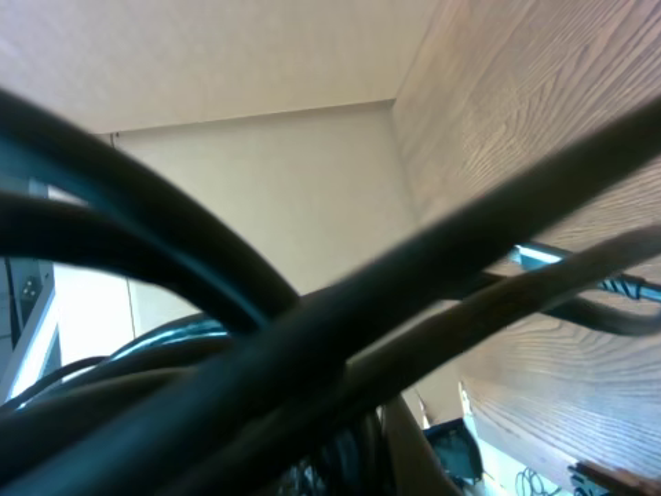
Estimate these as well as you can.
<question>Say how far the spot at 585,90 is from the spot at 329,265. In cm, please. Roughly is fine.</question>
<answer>Around 69 centimeters.</answer>
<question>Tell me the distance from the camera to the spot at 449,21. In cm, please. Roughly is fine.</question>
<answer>Around 70 centimeters.</answer>
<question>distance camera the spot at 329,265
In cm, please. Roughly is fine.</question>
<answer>Around 104 centimeters.</answer>
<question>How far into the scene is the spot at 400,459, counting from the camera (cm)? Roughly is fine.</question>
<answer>Around 6 centimeters.</answer>
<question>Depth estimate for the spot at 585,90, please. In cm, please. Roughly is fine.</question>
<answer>Around 44 centimeters.</answer>
